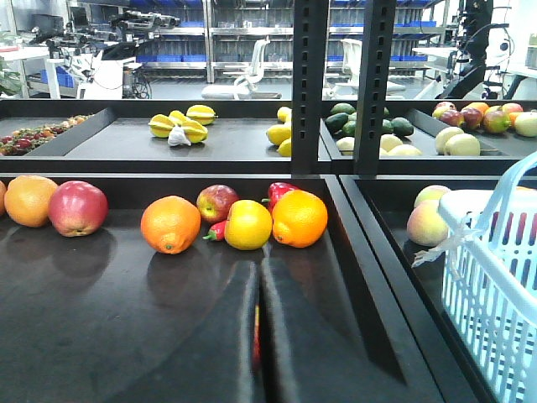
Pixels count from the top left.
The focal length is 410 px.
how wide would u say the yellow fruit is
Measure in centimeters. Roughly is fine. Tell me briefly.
Maybe 7 centimeters.
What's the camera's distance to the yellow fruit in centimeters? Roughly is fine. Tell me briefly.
About 66 centimeters from the camera.
